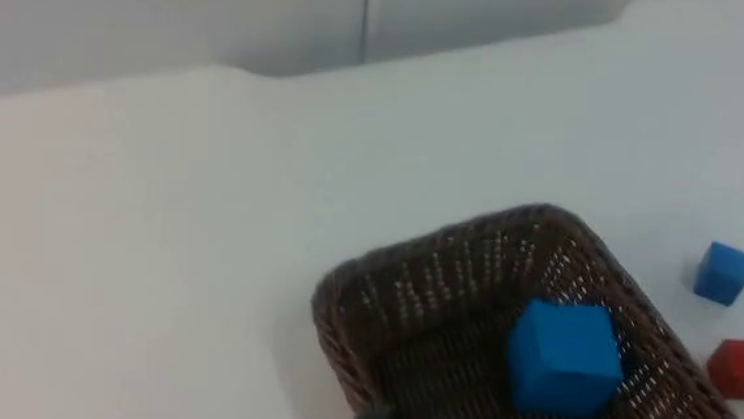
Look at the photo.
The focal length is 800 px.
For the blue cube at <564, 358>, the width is 7.4 centimeters.
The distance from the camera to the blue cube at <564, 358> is 45.9 centimeters.
